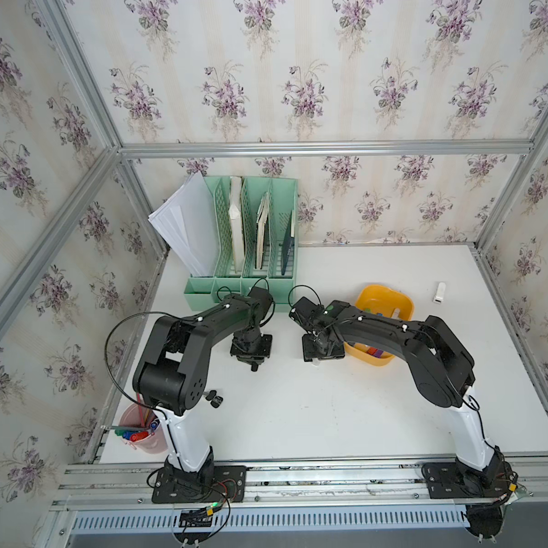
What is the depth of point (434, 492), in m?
0.735
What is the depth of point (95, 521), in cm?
70.6
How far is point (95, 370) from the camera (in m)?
0.872
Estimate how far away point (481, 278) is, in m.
1.152
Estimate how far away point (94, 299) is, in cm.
89.5
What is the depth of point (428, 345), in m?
0.590
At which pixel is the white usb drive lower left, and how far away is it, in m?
(249, 401), 0.898 m
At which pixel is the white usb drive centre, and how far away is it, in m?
(306, 370), 0.924 m
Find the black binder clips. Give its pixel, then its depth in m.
(216, 402), 0.857 m
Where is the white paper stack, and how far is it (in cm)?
(189, 221), 96.5 cm
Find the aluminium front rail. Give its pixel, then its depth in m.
(295, 487), 0.752 m
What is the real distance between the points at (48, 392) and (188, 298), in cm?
39.2
